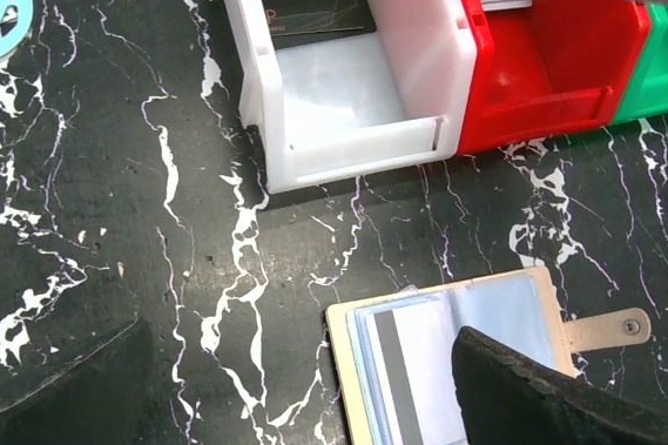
Hey, can you tell whether the gripper is left or right of the beige card holder located at (611,330) in this picture? -> Left
If we drive the gripper forward 6.9 centimetres, do the fingertips stop short of the point where they'd be even with the beige card holder located at (611,330)? Write 1 for yes and 0 for no. -> 1
